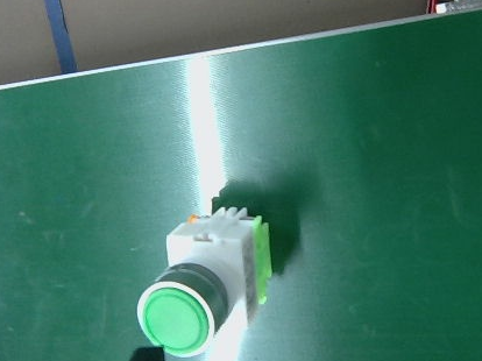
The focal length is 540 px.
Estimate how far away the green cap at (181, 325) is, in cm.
18.8
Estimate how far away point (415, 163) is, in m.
0.204
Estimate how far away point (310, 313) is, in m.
0.229
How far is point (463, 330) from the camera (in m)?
0.213
